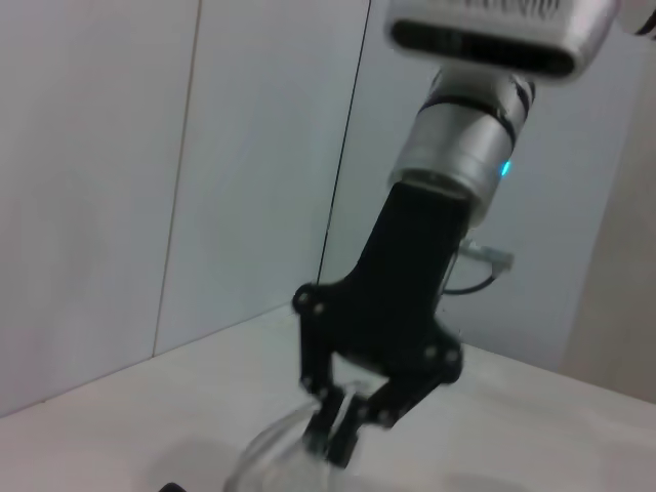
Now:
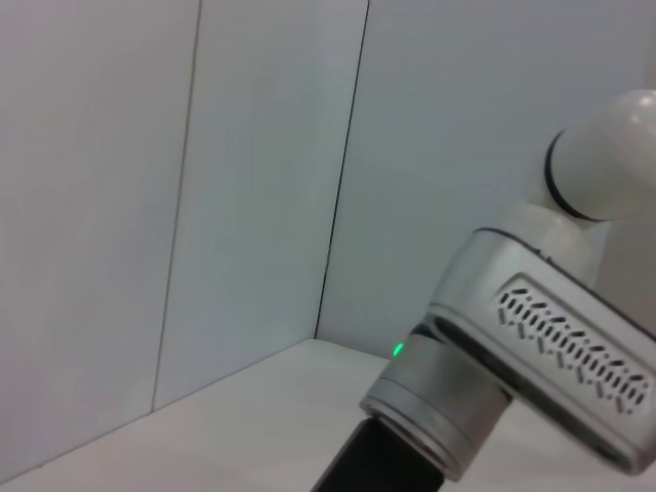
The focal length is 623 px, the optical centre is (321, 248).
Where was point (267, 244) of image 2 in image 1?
[268, 201]
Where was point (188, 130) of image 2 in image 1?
[192, 80]
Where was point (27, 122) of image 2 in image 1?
[34, 61]
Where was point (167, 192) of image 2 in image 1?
[171, 141]
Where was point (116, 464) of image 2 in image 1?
[116, 403]
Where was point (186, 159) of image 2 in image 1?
[190, 109]
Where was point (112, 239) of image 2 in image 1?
[115, 184]
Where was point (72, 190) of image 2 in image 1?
[77, 132]
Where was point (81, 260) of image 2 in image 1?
[85, 203]
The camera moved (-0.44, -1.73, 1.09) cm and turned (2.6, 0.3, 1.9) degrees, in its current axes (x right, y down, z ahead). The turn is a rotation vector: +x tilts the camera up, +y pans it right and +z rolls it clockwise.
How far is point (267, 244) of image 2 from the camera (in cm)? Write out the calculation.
Same point in image 1: (268, 201)
Lens distortion: small
Corrected for the turn = (268, 201) rotated by (-2.6, -0.3, -1.9) degrees = (264, 231)
Parallax in y = 231 - 244 = -13 px
Pixels from centre = 231 - 248 = -17 px
Depth = (focal length · move down - pixels from centre · move ahead) / parallax = (623 · (-1.73) - (-17) · 1.09) / (-13) = (-1077.79 - (-18.53)) / (-13) = -1059.26 / (-13) = 81.5 cm
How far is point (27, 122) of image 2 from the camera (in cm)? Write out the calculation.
Same point in image 1: (34, 61)
Lens distortion: small
Corrected for the turn = (34, 61) rotated by (-2.6, -0.3, -1.9) degrees = (28, 101)
Parallax in y = 101 - 122 = -21 px
Pixels from centre = 101 - 248 = -147 px
Depth = (focal length · move down - pixels from centre · move ahead) / parallax = (623 · (-1.73) - (-147) · 1.09) / (-21) = (-1077.79 - (-160.23)) / (-21) = -917.56 / (-21) = 43.7 cm
